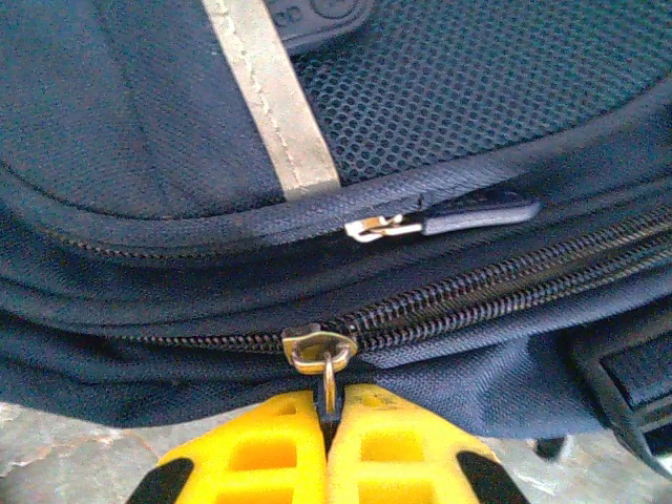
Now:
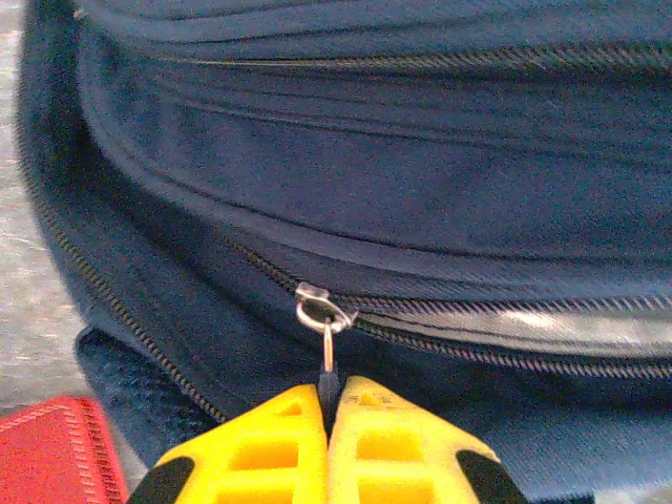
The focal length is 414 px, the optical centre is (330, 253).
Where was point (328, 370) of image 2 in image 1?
moved
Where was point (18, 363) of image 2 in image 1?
out of view
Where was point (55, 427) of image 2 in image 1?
out of view
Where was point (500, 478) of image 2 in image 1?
on the gripper
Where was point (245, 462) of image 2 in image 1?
on the gripper
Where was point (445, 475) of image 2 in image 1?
on the gripper
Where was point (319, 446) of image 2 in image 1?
on the gripper
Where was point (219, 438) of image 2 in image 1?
on the gripper
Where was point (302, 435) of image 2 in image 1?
on the gripper
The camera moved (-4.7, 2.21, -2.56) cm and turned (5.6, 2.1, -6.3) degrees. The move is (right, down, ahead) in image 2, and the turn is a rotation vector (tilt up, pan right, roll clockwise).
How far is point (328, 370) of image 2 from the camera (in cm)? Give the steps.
In image 1: it moved, so can't triangulate
Depth ≈ 8.8 cm
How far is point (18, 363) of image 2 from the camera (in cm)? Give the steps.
In image 1: out of view, so can't triangulate
Depth ≈ 16.9 cm
